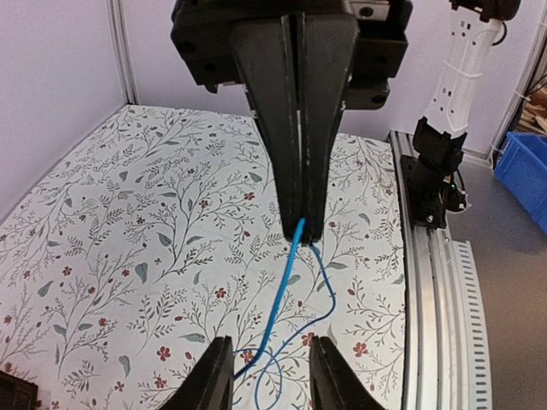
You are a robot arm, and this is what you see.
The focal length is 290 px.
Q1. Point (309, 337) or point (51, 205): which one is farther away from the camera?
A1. point (51, 205)

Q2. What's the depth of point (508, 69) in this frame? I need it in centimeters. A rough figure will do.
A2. 47

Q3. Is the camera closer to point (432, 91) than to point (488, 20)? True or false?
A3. false

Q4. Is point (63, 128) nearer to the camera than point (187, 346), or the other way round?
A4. point (187, 346)

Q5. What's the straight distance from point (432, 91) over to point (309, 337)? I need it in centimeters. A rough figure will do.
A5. 60

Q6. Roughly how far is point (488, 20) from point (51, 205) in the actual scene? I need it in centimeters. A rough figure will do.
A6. 74

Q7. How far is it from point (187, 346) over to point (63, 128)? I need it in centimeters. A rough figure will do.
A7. 58

